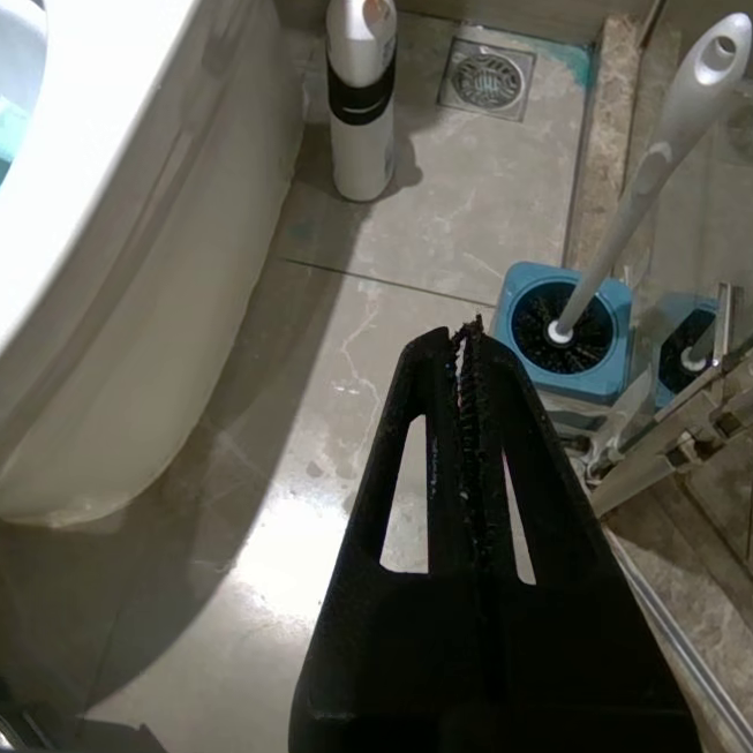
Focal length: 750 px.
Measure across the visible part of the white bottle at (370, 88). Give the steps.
Actual size ≈ 5.6 cm
Edges: (329, 88), (393, 88)
Apparent size = 393 - 329 = 64 px
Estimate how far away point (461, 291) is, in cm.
75.8
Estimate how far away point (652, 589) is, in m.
0.612
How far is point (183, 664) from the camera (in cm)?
63.1
